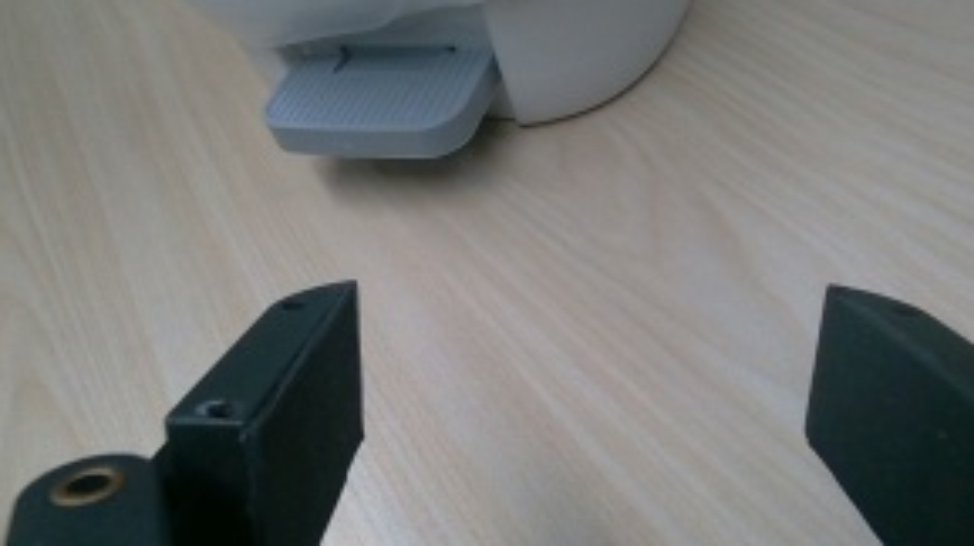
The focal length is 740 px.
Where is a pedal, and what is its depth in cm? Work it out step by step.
Pixel: (382, 99)
Opposite edges: (267, 101), (493, 101)
Apparent span = 493 - 267 = 226 px
Physical span ≈ 6.9 cm
Distance = focal length × physical span / apparent span = 740 × 6.9 / 226 = 22.6 cm
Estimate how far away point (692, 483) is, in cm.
15.5
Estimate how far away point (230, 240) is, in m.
0.231
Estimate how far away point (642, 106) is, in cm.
23.2
